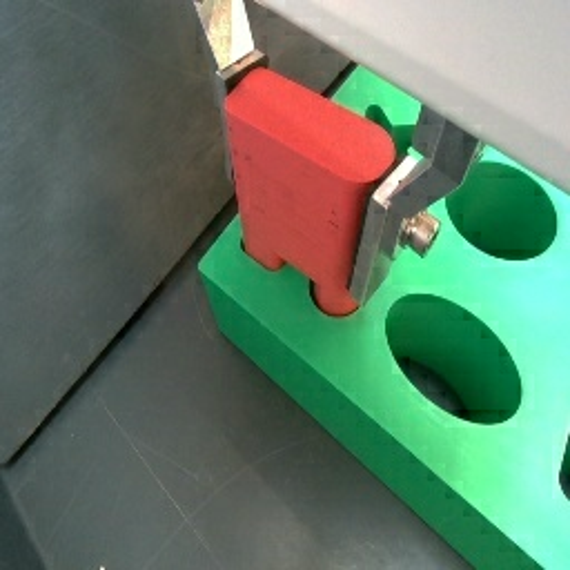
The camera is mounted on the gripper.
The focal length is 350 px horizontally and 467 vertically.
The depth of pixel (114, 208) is 215 mm.
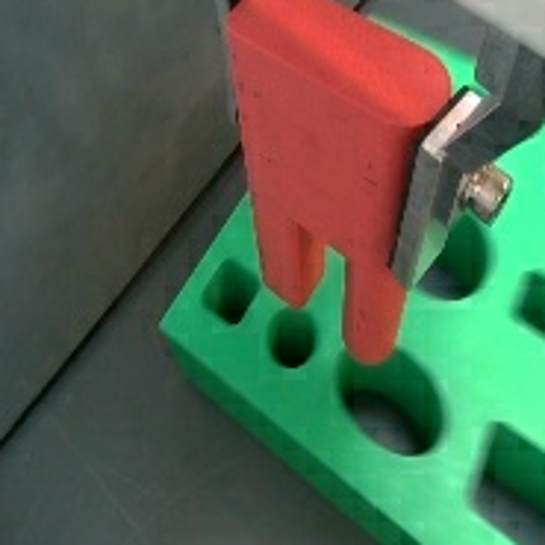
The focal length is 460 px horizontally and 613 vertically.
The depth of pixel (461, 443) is 206 mm.
